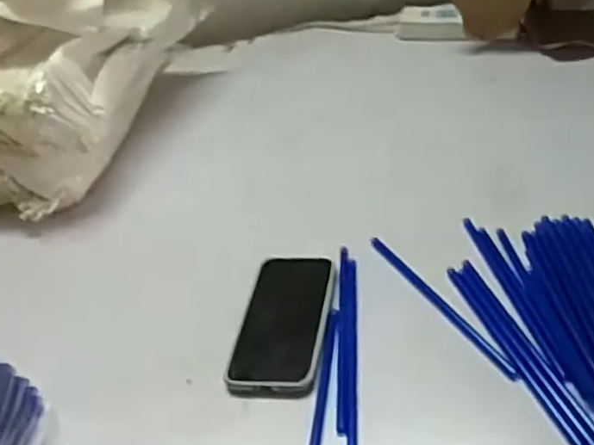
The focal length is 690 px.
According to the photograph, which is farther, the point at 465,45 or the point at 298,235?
the point at 465,45

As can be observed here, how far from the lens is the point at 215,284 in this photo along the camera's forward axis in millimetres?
680

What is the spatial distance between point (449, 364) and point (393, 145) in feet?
1.114

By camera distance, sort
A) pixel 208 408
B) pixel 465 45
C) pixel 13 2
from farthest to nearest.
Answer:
1. pixel 465 45
2. pixel 13 2
3. pixel 208 408

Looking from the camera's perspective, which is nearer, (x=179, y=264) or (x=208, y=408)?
(x=208, y=408)

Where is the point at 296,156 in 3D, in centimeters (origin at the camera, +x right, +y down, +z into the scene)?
(0.0, -8.1, 84.6)

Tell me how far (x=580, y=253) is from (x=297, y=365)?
0.287 meters

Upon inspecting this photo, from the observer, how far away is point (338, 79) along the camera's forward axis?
3.297 ft

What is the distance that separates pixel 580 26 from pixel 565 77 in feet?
0.689

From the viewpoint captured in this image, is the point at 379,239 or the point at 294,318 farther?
the point at 379,239

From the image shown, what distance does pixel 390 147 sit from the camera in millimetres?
834

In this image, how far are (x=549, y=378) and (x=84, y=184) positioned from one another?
0.573 metres

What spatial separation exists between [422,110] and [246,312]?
1.341 ft

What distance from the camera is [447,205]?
73.3 cm

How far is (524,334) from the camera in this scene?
578 mm

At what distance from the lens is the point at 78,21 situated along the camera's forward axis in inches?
32.85

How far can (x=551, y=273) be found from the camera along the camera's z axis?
2.040ft

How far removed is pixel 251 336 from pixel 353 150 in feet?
1.023

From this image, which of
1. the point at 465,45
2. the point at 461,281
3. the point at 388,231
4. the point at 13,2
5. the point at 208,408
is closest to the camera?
the point at 208,408

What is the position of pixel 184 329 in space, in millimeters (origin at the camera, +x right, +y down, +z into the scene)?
(-102, 99, 645)

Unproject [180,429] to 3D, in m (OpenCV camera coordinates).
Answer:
(-0.095, 0.171, 0.572)

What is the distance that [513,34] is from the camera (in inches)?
39.88

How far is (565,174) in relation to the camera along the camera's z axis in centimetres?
74.1
